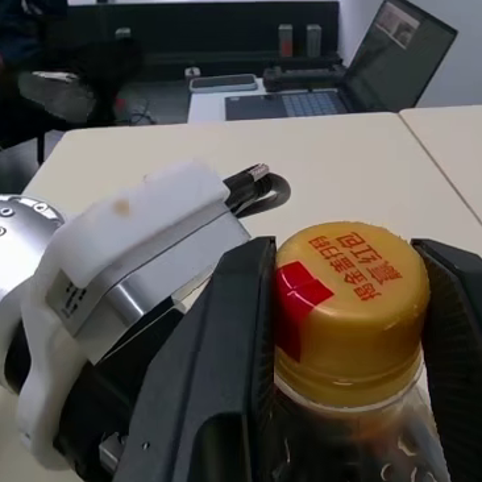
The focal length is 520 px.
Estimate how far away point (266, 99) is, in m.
0.929
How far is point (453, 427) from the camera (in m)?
0.077
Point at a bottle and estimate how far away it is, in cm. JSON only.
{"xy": [357, 453], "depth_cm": 9.1}
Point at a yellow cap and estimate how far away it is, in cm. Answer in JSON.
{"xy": [352, 282], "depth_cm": 8.4}
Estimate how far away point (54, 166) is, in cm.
49.3
